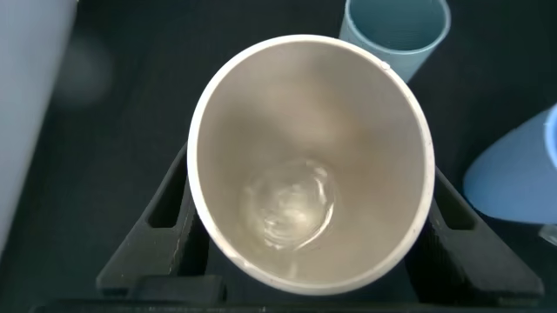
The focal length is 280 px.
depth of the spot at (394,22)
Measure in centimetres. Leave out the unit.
24.0

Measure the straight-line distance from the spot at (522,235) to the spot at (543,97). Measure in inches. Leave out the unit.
5.8

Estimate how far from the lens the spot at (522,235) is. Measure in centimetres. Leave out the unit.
24.1

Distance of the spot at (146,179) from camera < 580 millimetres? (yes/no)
yes

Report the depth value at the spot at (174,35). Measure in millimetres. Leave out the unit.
330

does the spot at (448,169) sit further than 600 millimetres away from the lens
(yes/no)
no

